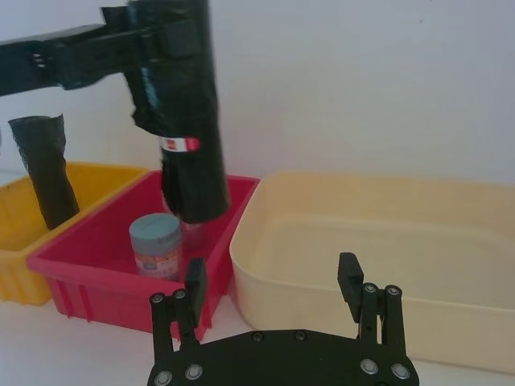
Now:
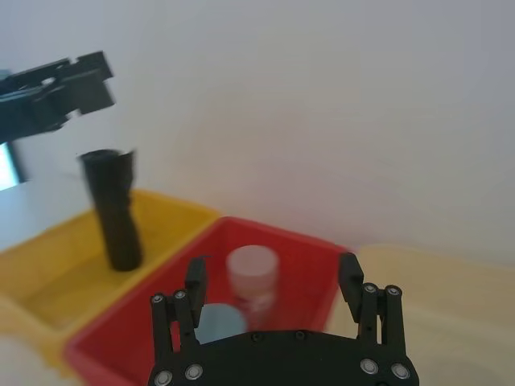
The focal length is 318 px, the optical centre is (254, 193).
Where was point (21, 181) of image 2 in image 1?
out of view
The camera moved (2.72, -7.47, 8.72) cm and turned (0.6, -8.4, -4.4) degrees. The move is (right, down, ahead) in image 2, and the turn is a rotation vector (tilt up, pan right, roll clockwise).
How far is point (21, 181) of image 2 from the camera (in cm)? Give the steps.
Same point in image 1: out of view, so can't triangulate
Estimated depth ≈ 73.4 cm
